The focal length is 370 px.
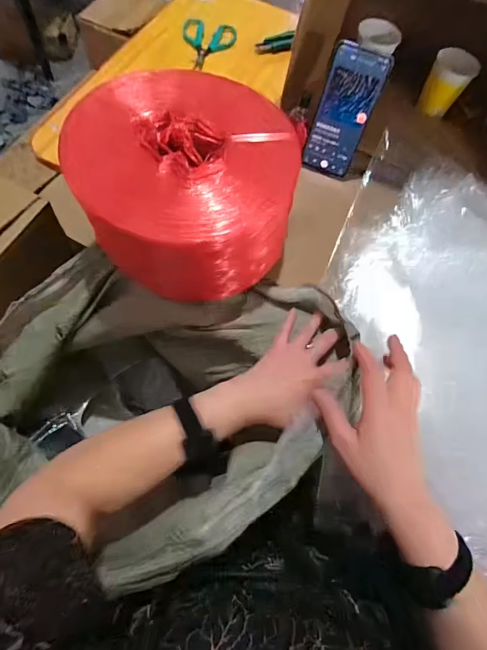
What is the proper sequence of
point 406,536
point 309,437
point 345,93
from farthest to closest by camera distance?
1. point 345,93
2. point 309,437
3. point 406,536

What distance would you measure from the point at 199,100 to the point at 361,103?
227mm

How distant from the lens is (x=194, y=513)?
0.352 meters

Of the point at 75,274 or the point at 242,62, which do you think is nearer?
the point at 75,274

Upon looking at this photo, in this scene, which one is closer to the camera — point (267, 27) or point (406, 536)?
point (406, 536)

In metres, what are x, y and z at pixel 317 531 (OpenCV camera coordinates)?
(0.087, 0.242, 0.423)

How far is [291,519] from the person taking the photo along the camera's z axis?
0.436 metres

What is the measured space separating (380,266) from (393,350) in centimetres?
14.7

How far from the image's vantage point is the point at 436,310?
0.482 meters

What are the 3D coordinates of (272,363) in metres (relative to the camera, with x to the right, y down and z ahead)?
(0.034, 0.045, 0.424)

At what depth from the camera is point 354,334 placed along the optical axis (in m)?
0.413

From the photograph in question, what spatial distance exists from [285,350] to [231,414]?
0.102m

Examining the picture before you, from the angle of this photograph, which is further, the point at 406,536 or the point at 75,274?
the point at 75,274

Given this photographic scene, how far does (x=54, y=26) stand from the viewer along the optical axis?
5.400 feet

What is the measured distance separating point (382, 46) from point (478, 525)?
27.87 inches

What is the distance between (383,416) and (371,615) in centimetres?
21.9

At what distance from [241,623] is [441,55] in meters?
0.788

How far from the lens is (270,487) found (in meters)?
0.355

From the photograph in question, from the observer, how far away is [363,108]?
0.519 m

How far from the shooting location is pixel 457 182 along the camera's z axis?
0.535m

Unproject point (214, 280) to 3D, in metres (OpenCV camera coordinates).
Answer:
(-0.038, -0.058, 0.485)

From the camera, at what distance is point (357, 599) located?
1.251 ft

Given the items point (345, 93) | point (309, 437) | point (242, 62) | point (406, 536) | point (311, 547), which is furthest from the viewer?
point (242, 62)
